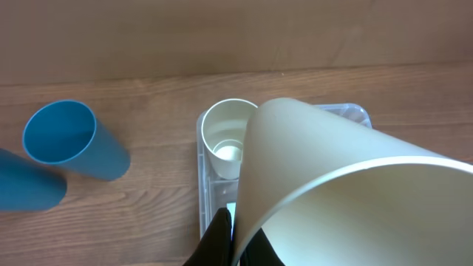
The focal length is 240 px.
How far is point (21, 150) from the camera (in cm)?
47.0
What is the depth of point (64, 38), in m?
0.416
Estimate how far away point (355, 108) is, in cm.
39.1
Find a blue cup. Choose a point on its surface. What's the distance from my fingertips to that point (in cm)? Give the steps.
Where the fingertips would meet: at (235, 218), depth ≈ 9.5 cm
Blue cup: at (69, 142), depth ≈ 39.2 cm
Forward = object depth − fingertip depth = 39.2 − 9.5 = 29.7 cm
Right of the fingertips ≈ -27.5 cm
Down from the fingertips ≈ -1.9 cm
Distance = √(forward² + right² + down²) = √(29.7² + (-27.5)² + (-1.9)²) = 40.5 cm
